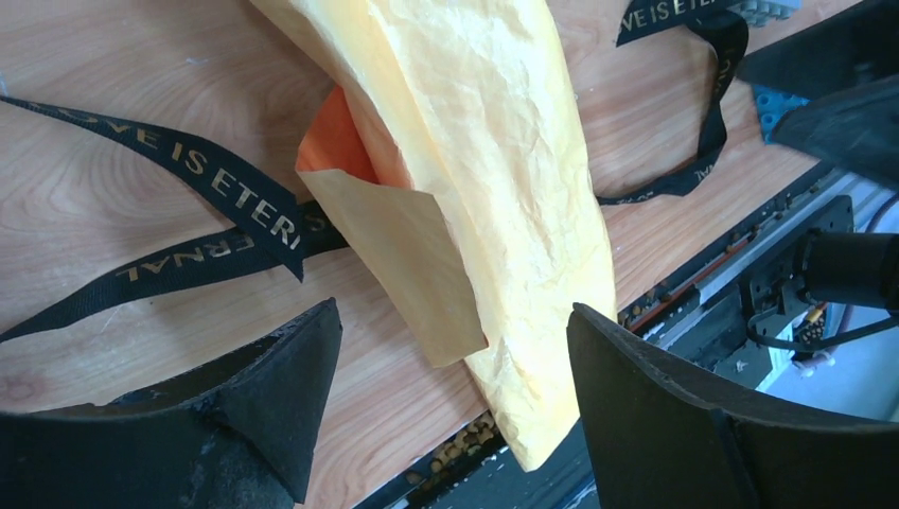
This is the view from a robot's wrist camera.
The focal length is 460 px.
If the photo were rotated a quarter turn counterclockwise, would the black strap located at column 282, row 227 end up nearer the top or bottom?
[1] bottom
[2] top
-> 1
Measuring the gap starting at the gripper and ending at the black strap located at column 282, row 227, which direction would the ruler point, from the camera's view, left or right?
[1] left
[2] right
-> 1
